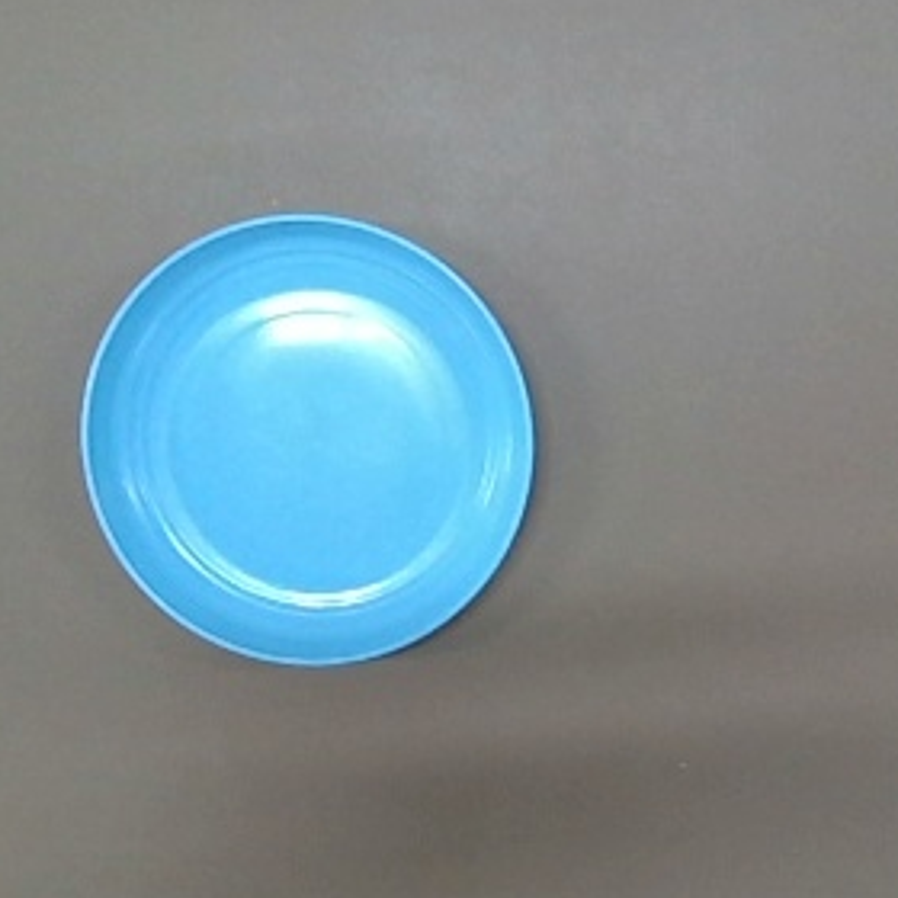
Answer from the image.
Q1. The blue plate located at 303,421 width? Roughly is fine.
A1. ~20 cm

